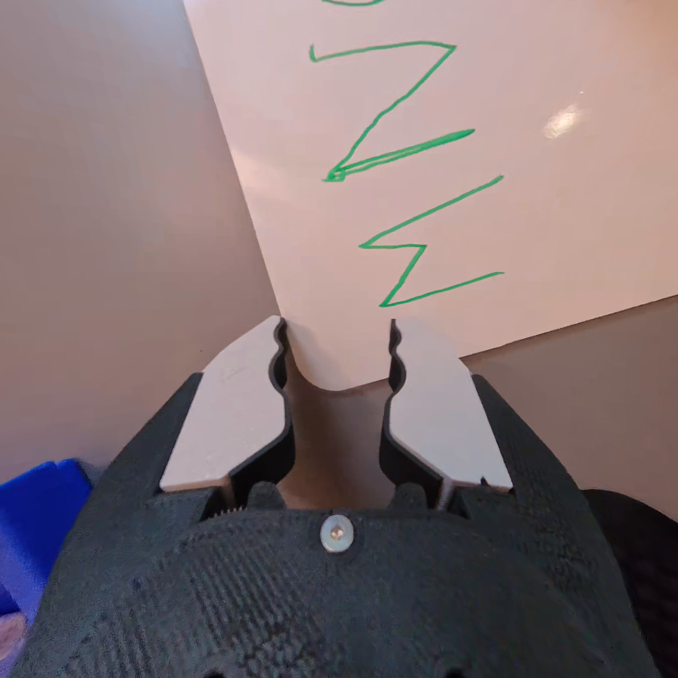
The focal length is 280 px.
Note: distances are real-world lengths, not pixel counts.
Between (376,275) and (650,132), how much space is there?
152 mm

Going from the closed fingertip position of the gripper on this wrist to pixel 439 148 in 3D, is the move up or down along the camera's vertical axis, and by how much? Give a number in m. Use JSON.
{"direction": "up", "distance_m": 0.083}

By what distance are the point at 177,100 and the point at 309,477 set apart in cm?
19.8

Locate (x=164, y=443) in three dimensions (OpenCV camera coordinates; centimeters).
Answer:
(-4.3, 2.5, 6.9)

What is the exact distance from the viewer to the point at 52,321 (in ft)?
0.46

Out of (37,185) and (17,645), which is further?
(17,645)

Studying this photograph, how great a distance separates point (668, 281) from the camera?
15.2cm

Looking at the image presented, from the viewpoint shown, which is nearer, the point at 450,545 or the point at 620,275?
the point at 450,545

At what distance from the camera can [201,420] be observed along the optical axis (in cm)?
7.5

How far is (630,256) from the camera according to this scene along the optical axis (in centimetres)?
14.9

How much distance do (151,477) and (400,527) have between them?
0.05 m

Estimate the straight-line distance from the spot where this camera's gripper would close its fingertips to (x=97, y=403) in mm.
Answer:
133

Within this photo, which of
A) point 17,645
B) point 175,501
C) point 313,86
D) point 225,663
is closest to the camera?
point 225,663

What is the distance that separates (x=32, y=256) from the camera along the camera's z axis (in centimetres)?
13.6

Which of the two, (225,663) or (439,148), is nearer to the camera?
(225,663)

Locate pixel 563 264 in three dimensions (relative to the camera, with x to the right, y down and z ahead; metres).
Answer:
(0.117, -0.039, 0.149)

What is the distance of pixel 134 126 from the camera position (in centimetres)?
13.0

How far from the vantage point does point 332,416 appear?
0.16 meters

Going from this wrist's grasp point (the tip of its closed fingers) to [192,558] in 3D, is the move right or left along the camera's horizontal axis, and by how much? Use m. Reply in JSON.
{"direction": "left", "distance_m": 0.024}

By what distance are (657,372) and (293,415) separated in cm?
20.6

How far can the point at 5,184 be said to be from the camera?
0.13 m

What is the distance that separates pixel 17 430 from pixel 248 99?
0.20 meters

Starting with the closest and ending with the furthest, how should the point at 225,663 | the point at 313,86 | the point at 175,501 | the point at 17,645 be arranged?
1. the point at 225,663
2. the point at 175,501
3. the point at 313,86
4. the point at 17,645

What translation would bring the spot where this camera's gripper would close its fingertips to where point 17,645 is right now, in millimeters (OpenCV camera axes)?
(-177, 177, 12)

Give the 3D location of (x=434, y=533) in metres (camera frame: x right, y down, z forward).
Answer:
(0.017, 0.034, 0.050)

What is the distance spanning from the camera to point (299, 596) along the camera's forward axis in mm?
43

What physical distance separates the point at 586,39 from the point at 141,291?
0.24m
